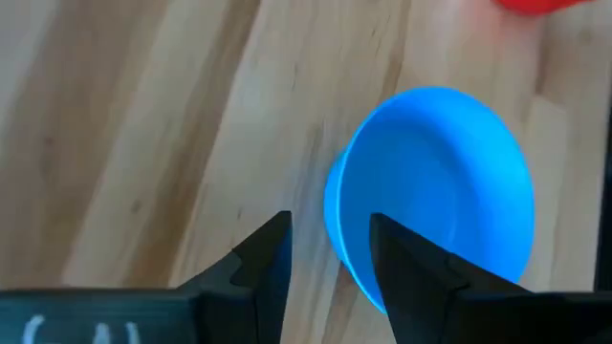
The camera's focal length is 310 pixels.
Please report the distance between the lens and point [9, 188].
A. 0.035 metres B. 0.273 metres C. 0.069 metres D. 0.138 metres
D. 0.138 metres
Range to point [599, 135]?
A. 0.608 metres B. 0.135 metres C. 0.286 metres
C. 0.286 metres
Point [329, 279] is how far from the camera?
A. 0.402 metres B. 0.185 metres
B. 0.185 metres
is point [395, 179] nearer to camera compared to point [504, 16]
A. No B. Yes
B. Yes
